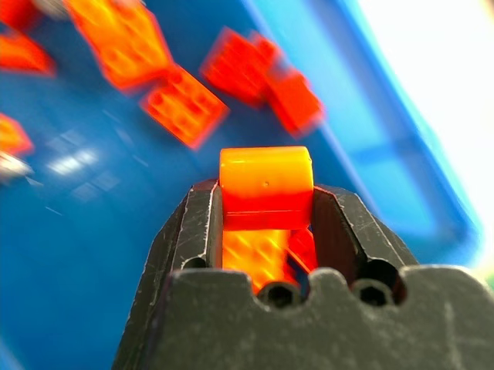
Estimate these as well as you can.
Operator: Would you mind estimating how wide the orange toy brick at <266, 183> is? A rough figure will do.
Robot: 3 cm
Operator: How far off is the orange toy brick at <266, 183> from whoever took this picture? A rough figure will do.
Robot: 10 cm
